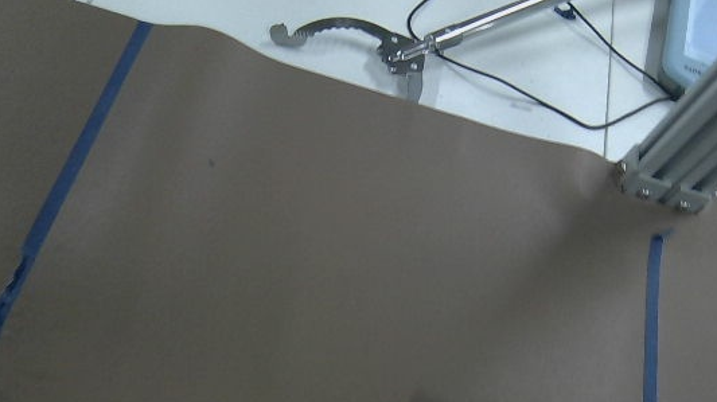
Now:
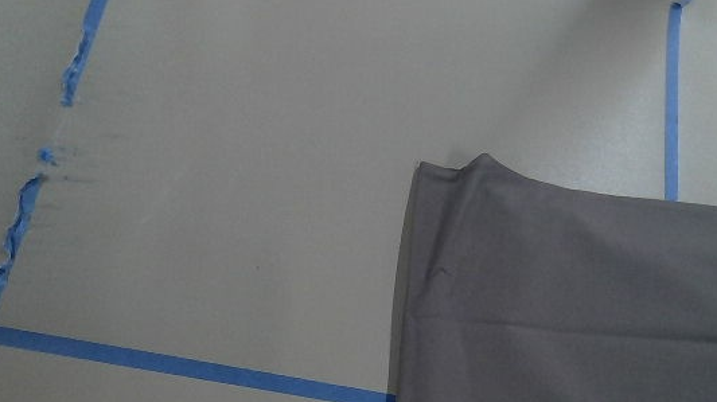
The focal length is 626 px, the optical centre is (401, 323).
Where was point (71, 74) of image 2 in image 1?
[2, 304]
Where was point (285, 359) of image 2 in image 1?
out of view
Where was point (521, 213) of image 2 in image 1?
out of view
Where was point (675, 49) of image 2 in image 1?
[655, 281]
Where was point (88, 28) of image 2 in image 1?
[28, 251]
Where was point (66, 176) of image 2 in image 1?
out of view
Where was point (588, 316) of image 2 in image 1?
out of view
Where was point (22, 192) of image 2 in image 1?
out of view
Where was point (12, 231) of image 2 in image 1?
out of view
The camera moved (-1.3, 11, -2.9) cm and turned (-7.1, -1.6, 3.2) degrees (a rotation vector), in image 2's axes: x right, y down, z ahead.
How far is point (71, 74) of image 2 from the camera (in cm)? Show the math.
In image 1: (2, 304)
Lens distortion: small
Without the rotation = (2, 304) rotated by (7.1, 1.6, -3.2) degrees = (20, 248)
Disparity in y = 248 - 74 = 174 px
Pixels from centre = 248 - 323 = -75 px
Depth = (focal length × move down - pixels from centre × move ahead) / disparity = (626 × 11 - (-75) × (-2.9)) / 174 = (6886 - 217.5) / 174 = 6668.5 / 174 = 38.3 cm
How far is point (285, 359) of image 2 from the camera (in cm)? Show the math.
In image 1: out of view, so can't triangulate
Estimated depth ≈ 35.6 cm
